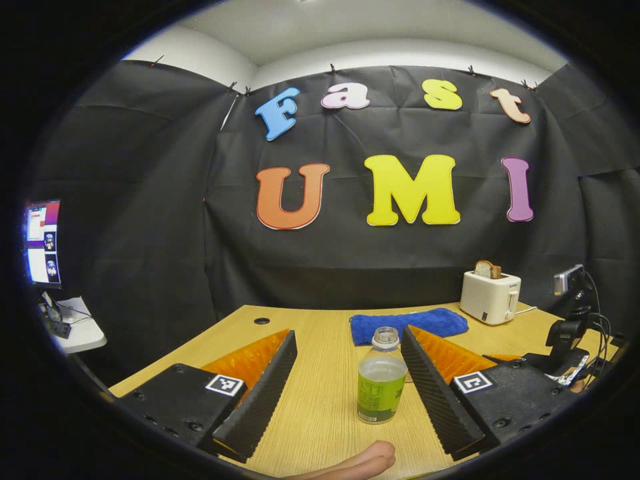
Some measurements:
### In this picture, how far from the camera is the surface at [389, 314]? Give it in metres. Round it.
around 0.61m

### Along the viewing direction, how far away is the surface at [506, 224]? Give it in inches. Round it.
around 21in

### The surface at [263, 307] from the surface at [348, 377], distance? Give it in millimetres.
around 482mm

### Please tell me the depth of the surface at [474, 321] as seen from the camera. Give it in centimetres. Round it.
around 47cm

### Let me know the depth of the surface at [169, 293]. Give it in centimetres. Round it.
around 62cm

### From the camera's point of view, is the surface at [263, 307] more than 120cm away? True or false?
false

